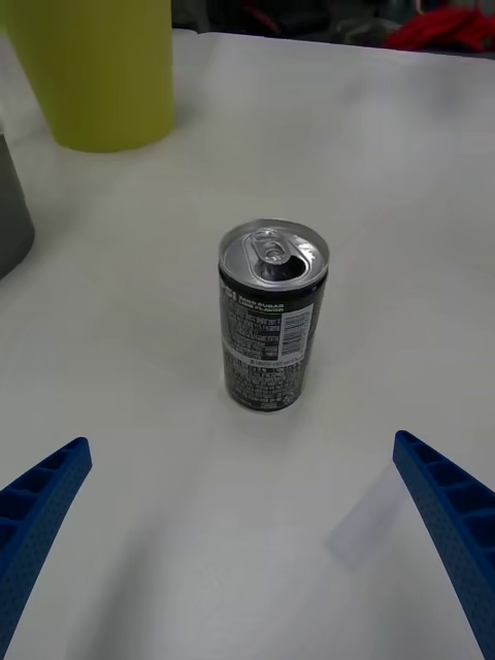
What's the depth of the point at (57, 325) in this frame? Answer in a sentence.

The z-distance from the camera to the point at (57, 325) is 29.9 centimeters.

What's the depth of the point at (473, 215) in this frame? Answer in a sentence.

The z-distance from the camera to the point at (473, 215) is 40.0 centimeters.

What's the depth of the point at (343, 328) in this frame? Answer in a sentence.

The z-distance from the camera to the point at (343, 328) is 29.9 centimeters.

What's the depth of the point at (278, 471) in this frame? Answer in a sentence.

The z-distance from the camera to the point at (278, 471) is 22.6 centimeters.

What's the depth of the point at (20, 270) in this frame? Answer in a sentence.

The z-distance from the camera to the point at (20, 270) is 34.0 centimeters.

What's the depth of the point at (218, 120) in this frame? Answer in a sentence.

The z-distance from the camera to the point at (218, 120) is 55.0 centimeters.

